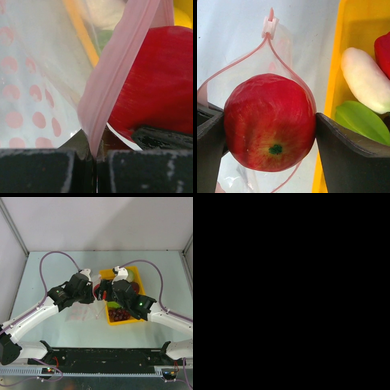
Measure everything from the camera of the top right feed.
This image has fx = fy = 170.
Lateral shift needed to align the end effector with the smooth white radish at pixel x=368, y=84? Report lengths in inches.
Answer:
Best guess: 6.2 inches to the right.
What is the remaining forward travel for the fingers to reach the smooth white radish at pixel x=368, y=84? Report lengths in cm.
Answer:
Roughly 11.1 centimeters ahead of the tips.
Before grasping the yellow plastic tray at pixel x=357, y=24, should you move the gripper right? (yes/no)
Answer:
Yes.
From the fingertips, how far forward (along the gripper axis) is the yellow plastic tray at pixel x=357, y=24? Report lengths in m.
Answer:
About 0.262 meters along the axis.
